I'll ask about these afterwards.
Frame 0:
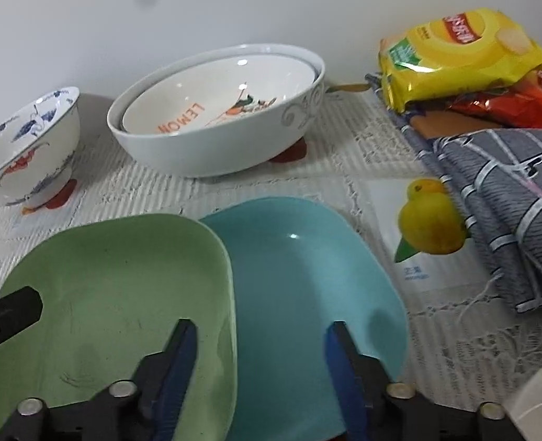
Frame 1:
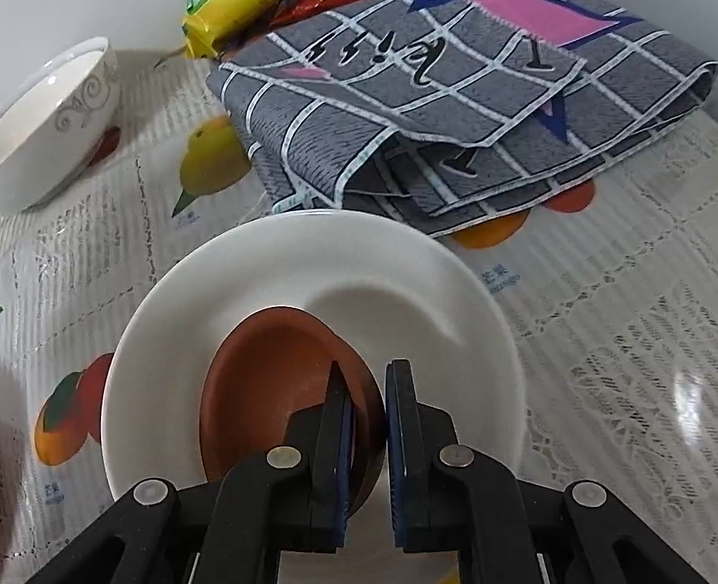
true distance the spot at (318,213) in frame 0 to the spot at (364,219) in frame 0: 1.7 inches
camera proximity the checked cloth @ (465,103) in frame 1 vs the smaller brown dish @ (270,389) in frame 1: The smaller brown dish
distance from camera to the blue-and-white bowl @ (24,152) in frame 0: 8.7 inches
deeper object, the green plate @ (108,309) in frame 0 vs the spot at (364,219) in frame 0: The spot at (364,219) in frame 0
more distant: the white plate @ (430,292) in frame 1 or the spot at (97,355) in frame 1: The spot at (97,355) in frame 1
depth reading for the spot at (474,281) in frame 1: 4.5 inches
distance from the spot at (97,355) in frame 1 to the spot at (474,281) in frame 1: 7.7 inches
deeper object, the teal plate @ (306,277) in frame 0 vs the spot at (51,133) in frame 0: The spot at (51,133) in frame 0
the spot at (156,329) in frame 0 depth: 5.8 inches
